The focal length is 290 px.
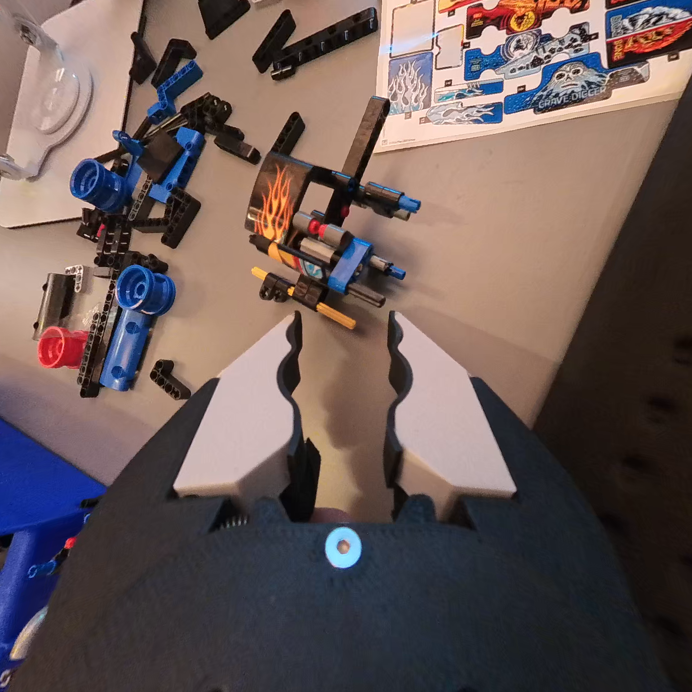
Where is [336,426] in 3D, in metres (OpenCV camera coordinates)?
(-0.005, 0.043, 0.157)

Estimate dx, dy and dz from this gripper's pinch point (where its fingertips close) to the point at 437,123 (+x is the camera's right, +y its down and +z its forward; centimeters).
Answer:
(5.0, -10.6, 0.7)

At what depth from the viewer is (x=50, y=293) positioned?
233 mm

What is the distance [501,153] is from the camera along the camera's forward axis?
14.6 cm

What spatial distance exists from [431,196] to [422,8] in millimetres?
117

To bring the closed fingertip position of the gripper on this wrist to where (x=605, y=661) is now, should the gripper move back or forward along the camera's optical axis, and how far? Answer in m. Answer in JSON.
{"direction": "back", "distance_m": 0.113}

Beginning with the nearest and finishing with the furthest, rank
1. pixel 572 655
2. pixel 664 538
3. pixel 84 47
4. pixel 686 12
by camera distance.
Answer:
pixel 572 655 → pixel 664 538 → pixel 686 12 → pixel 84 47

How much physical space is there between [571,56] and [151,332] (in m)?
0.290

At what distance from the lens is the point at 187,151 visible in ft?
0.684

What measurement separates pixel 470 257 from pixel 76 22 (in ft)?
1.461

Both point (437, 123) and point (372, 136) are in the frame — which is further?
point (437, 123)

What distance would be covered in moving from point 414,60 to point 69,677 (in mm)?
255

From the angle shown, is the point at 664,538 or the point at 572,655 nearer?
the point at 572,655

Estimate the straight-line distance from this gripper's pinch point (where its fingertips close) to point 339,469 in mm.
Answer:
81

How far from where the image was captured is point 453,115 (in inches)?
6.15

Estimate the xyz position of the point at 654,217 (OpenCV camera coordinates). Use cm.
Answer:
(11.9, -5.0, 11.2)

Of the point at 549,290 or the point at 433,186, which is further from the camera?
the point at 433,186

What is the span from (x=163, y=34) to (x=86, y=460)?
1.148ft

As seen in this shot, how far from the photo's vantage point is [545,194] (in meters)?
0.138

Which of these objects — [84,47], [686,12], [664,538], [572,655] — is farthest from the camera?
[84,47]

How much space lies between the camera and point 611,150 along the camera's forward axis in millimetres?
131

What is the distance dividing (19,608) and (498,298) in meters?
0.290

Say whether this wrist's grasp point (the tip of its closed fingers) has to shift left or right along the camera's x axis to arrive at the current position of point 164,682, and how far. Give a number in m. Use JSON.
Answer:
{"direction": "left", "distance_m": 0.023}

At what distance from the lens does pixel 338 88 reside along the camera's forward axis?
18.3cm

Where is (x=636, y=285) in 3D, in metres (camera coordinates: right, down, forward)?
(0.110, -0.023, 0.110)

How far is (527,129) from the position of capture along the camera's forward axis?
0.144 m

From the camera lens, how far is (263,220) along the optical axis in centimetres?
12.3
